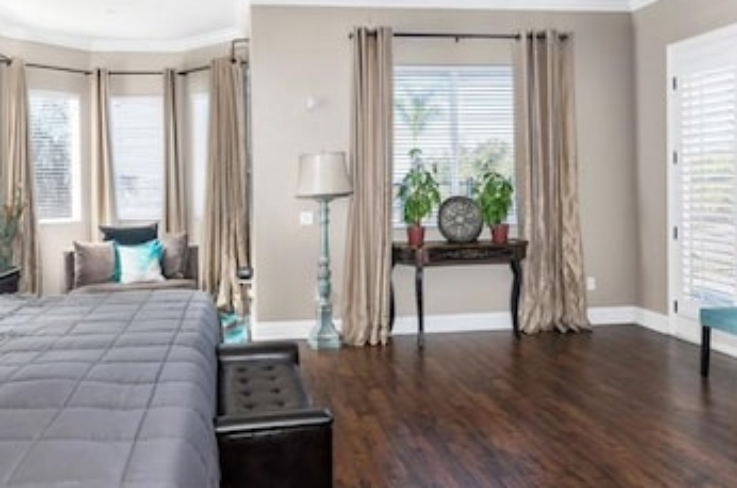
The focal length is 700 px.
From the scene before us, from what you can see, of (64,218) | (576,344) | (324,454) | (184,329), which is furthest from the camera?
(64,218)

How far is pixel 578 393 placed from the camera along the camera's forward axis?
452 centimetres

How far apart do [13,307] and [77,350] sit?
51.4 inches

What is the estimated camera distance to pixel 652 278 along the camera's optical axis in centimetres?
640

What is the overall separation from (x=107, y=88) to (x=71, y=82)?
384 mm

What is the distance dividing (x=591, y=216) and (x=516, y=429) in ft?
10.4

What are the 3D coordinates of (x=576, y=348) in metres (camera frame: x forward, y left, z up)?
(5.72, -1.63, -0.82)

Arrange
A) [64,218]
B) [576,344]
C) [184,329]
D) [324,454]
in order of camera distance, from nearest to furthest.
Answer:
[324,454] < [184,329] < [576,344] < [64,218]

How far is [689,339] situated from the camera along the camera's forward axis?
5930 mm

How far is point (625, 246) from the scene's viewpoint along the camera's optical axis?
662cm

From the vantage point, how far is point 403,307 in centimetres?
626

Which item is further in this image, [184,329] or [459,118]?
[459,118]

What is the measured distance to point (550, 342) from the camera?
597 cm

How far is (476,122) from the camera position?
249 inches

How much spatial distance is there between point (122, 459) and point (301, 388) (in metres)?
1.30

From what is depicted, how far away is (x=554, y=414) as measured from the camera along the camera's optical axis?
412 cm

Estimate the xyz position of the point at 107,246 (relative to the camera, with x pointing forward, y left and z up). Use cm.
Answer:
(634, 242, -2)

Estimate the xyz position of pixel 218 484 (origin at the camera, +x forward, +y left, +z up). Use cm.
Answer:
(221, 48, -76)

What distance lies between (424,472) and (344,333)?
9.00 feet

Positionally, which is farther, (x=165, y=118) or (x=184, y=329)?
(x=165, y=118)

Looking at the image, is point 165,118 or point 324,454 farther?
point 165,118

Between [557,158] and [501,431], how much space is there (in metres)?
3.16

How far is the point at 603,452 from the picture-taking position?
3529mm
